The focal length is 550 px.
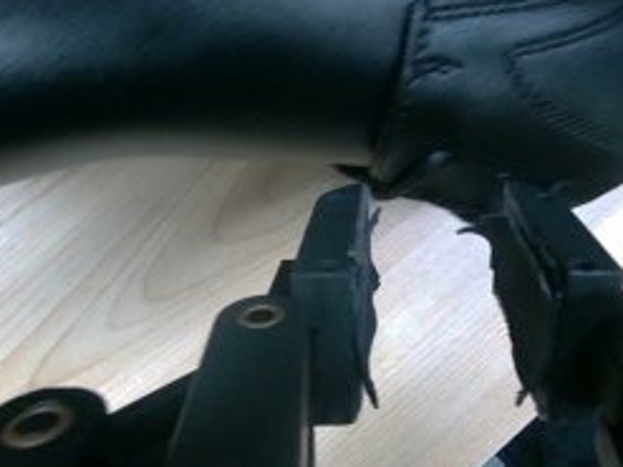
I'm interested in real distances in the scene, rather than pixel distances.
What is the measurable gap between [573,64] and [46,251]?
167 millimetres

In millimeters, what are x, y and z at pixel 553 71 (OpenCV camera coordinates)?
(51, -34, 110)

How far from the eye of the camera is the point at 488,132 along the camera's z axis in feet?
0.35

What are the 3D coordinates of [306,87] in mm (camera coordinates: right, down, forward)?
(-1, -28, 107)

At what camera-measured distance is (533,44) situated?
10.2 centimetres

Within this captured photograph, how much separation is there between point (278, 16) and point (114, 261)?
11.9cm

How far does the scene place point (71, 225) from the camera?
0.19 m

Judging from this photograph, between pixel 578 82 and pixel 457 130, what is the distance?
28 mm

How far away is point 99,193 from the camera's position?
0.623 ft

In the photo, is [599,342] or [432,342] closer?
[599,342]

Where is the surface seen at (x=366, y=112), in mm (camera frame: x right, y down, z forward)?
(12, -25, 113)

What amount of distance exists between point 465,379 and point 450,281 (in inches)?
1.51

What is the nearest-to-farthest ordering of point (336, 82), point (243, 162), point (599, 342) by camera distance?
point (599, 342) → point (336, 82) → point (243, 162)

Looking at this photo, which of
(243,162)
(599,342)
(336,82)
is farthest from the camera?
(243,162)

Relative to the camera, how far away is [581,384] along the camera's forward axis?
0.265ft

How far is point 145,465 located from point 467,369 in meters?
0.16

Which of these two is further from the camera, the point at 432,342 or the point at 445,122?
the point at 432,342

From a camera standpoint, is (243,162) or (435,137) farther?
(243,162)

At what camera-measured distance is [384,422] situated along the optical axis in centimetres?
20.0

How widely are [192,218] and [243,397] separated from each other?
135 mm

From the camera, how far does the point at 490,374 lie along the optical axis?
20.1 centimetres

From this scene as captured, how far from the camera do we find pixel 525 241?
9.0cm

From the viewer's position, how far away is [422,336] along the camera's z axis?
0.651 ft
